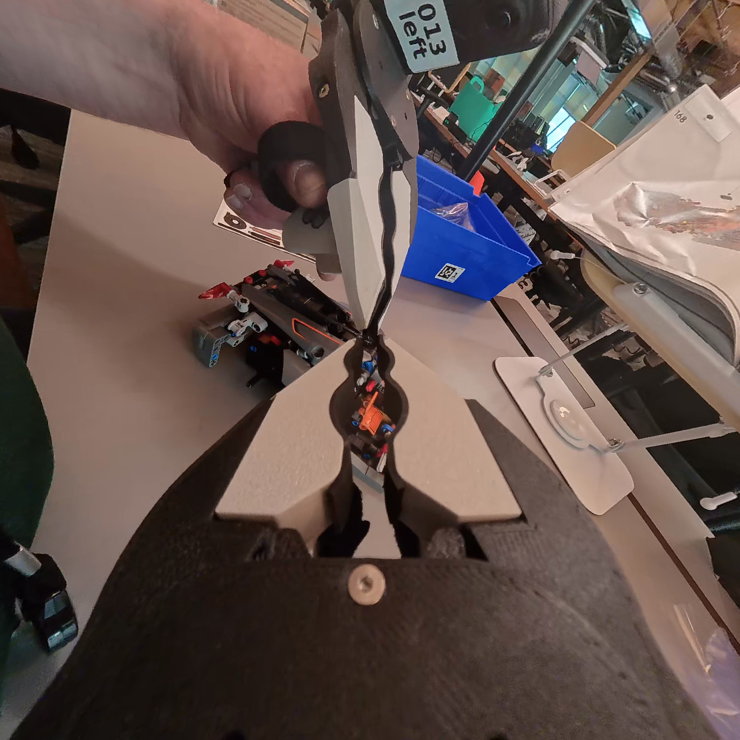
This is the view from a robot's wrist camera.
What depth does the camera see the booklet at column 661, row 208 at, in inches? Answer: 12.6 in.
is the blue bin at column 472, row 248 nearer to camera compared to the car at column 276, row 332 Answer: No.
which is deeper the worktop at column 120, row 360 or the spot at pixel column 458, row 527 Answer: The worktop at column 120, row 360.
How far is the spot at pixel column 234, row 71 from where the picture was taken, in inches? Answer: 6.2 in.
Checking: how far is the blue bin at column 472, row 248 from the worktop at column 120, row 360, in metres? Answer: 0.424 m.
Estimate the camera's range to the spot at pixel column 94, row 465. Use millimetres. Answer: 170 mm.
